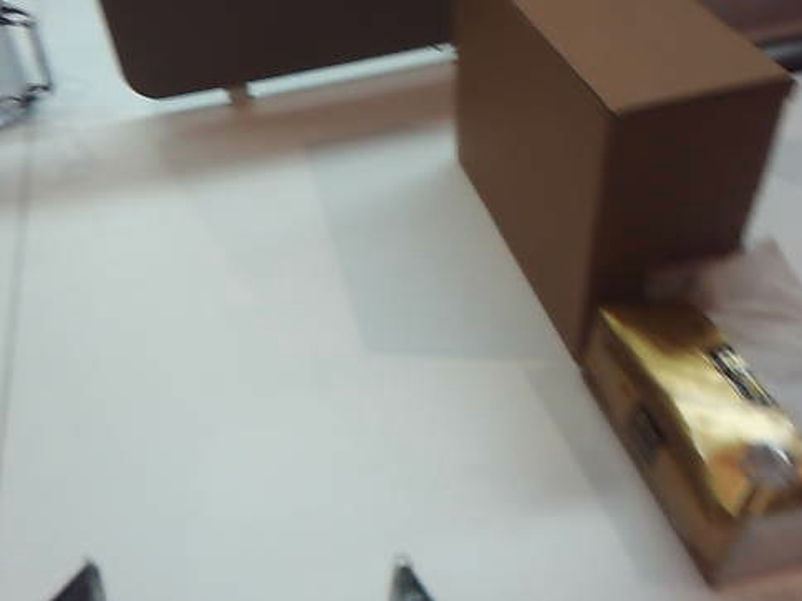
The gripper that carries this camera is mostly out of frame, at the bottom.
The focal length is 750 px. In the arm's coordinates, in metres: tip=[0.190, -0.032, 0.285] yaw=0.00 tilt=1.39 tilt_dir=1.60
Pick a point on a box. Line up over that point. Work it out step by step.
Box: pixel (603, 110)
Going straight down, the gripper lands: below the image
Gap right in the image ≈ 0.128 m
Gap up in the image ≈ 0.279 m
Image right, in the arm's axes = (cos(yaw), sin(yaw)) = (cos(0.00), sin(0.00)) = (1.000, 0.000)
Image up, in the arm's axes = (-sin(yaw), cos(yaw)) = (0.000, 1.000)
Move = gap right × image right + gap up × image up = 0.128 × (1.000, 0.000) + 0.279 × (0.000, 1.000) = (0.128, 0.279) m
Goal = tip + move = (0.190, -0.032) + (0.128, 0.279) = (0.318, 0.247) m
Distance to move = √(0.128² + 0.279²) = 0.307 m
Lined up before the move (within 0.02 m)? 0.307 ≥ 0.02, so no
